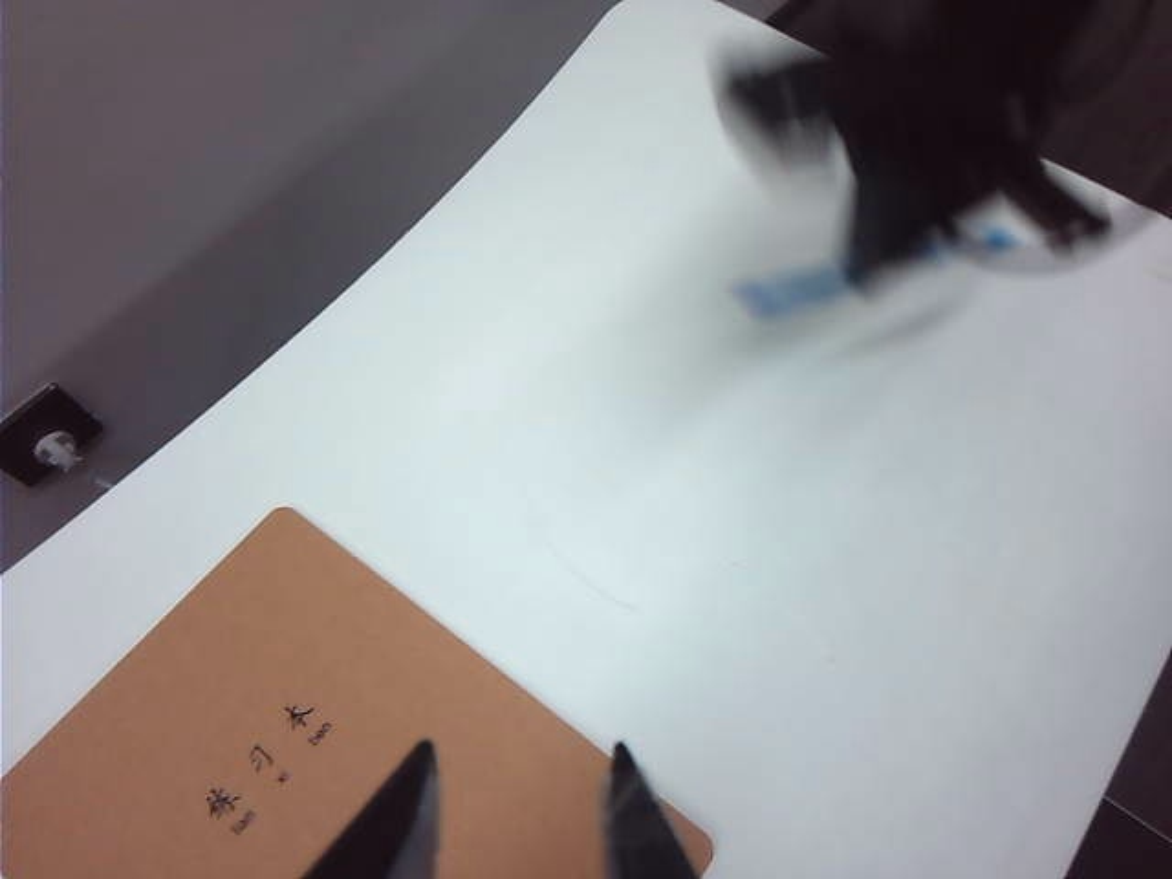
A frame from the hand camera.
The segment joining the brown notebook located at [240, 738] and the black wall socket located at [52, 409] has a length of 584 millimeters.
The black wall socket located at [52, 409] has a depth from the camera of 786 millimeters.
